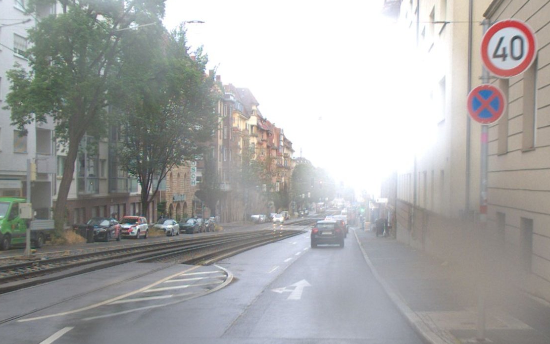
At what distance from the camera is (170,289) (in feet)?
52.4

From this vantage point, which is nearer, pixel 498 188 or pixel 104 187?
pixel 498 188

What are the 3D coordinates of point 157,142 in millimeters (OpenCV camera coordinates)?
(-9269, -2181, 63389)

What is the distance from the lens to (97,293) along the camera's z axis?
47.8ft

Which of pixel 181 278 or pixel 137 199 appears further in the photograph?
pixel 137 199

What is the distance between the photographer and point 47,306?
40.9 ft

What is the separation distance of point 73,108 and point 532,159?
1246 inches

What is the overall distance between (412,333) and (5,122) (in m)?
39.8

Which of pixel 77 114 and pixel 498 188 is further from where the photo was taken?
pixel 77 114

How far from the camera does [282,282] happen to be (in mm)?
17422

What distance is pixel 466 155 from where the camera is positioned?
23441 millimetres

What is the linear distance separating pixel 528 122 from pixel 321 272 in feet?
24.8

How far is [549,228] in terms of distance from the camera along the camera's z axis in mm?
12650

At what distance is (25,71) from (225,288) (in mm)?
27351

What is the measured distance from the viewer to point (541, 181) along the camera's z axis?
13.3 meters

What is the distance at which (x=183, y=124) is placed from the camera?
6028 centimetres

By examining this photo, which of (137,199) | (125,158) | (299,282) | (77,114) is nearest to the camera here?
(299,282)

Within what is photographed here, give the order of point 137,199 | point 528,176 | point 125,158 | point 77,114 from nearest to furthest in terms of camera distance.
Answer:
point 528,176, point 77,114, point 125,158, point 137,199

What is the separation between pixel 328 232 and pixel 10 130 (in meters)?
19.2

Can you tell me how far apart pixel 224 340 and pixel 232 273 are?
36.4 ft

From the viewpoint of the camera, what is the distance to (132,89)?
4692 centimetres

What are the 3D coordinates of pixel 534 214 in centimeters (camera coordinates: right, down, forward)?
(448, 70, 1367)

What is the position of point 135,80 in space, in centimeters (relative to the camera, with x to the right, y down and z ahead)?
(-718, -446, 4175)
